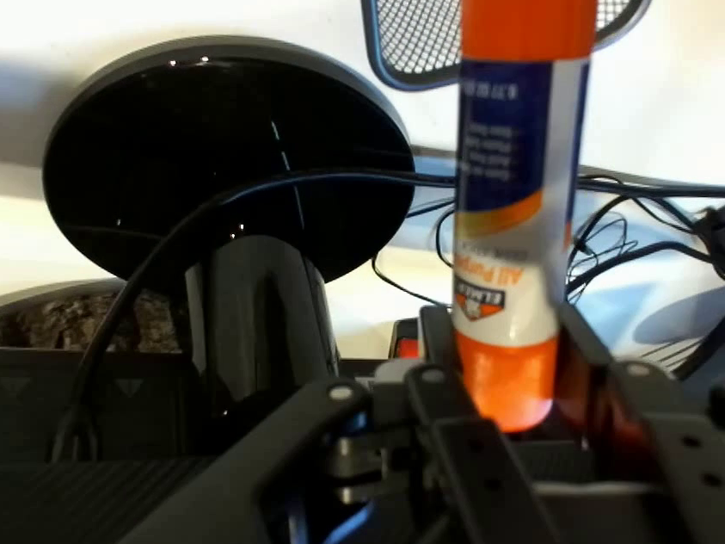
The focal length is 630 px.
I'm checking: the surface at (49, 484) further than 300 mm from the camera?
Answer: no
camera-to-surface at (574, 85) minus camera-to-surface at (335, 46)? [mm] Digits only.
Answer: -202
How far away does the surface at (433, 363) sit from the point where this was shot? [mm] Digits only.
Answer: 129
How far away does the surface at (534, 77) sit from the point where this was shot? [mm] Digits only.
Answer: 117
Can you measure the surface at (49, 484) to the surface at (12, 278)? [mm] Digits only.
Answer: 228
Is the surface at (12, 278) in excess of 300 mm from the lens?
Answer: yes
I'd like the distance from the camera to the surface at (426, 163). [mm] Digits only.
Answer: 399
